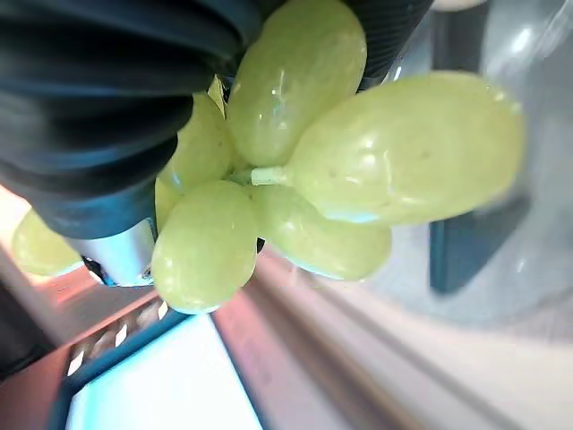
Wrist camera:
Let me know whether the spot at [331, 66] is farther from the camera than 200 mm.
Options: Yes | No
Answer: No
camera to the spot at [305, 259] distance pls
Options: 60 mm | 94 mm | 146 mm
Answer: 94 mm
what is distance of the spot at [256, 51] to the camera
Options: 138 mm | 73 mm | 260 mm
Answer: 73 mm
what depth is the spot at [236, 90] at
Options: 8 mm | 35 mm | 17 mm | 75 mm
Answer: 75 mm
